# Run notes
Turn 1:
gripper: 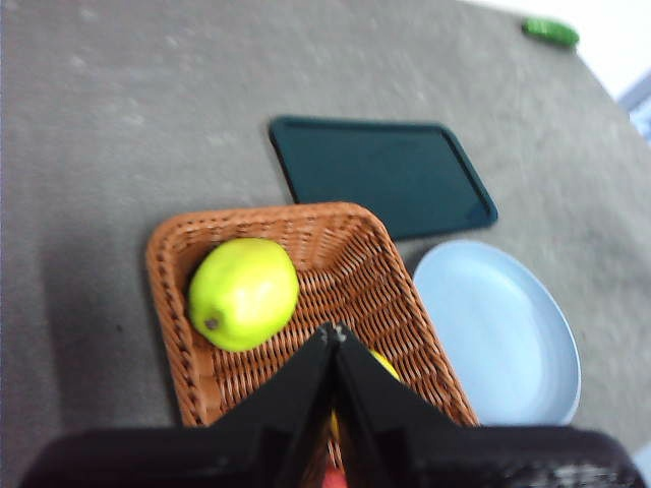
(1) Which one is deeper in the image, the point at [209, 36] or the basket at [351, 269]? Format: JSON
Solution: {"value": "point at [209, 36]"}
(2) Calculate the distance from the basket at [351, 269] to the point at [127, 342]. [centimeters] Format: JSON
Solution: {"value_cm": 18.9}
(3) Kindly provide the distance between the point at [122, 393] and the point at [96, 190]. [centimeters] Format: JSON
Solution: {"value_cm": 16.6}
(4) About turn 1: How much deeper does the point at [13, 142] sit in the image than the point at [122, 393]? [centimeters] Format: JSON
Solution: {"value_cm": 5.7}
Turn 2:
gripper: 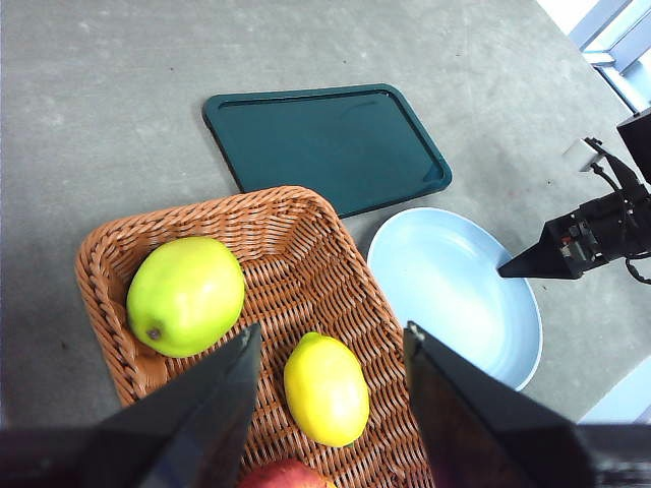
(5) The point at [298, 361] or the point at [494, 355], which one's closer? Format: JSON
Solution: {"value": "point at [298, 361]"}
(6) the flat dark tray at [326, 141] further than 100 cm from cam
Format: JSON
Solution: {"value": false}
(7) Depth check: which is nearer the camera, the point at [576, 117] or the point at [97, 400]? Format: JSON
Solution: {"value": "point at [97, 400]"}
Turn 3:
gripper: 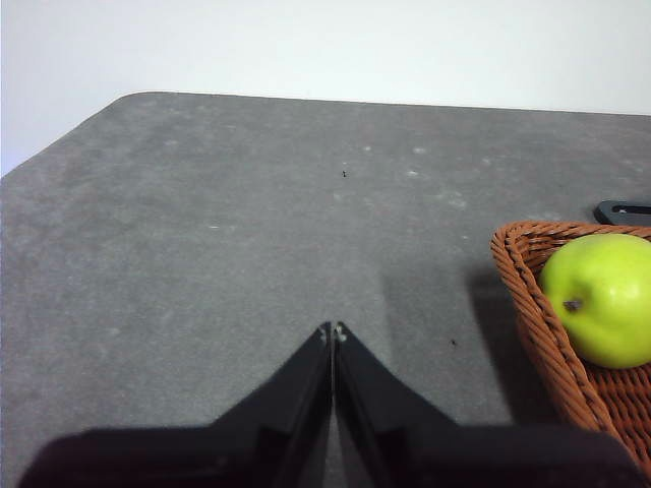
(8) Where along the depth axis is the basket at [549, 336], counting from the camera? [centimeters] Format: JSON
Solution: {"value_cm": 21.3}
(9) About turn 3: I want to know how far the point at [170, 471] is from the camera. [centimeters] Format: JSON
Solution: {"value_cm": 5.2}
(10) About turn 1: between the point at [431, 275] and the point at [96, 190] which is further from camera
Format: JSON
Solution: {"value": "point at [431, 275]"}
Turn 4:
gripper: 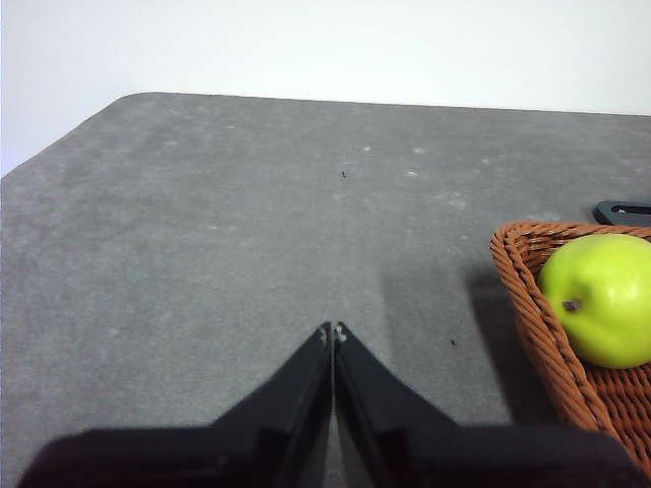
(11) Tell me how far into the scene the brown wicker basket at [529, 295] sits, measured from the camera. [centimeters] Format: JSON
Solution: {"value_cm": 24.1}
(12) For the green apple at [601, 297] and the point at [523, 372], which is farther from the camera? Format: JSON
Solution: {"value": "point at [523, 372]"}
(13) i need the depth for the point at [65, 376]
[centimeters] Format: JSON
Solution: {"value_cm": 26.4}
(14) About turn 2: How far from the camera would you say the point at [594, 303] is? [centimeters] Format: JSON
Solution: {"value_cm": 57.0}
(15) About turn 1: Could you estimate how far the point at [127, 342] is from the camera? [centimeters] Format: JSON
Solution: {"value_cm": 32.8}
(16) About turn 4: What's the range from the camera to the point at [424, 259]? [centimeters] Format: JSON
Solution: {"value_cm": 37.8}
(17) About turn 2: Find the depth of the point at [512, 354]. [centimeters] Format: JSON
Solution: {"value_cm": 46.8}
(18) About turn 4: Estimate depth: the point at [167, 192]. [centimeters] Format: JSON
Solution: {"value_cm": 45.4}
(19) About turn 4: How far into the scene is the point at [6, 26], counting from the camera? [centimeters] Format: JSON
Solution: {"value_cm": 67.1}
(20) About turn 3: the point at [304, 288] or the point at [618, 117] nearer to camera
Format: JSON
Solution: {"value": "point at [304, 288]"}
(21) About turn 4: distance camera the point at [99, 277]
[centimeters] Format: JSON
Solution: {"value_cm": 34.0}
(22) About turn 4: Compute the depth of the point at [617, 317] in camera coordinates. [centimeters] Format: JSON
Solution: {"value_cm": 22.8}
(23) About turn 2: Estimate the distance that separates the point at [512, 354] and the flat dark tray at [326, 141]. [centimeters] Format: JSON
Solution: {"value_cm": 29.8}
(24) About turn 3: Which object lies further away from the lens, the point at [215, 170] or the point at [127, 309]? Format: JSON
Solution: {"value": "point at [215, 170]"}
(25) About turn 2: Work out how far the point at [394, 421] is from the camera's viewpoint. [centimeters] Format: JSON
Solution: {"value_cm": 35.5}
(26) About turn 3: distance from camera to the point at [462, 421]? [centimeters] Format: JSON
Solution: {"value_cm": 25.0}
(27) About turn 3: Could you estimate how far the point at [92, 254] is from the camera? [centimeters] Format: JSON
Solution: {"value_cm": 36.3}
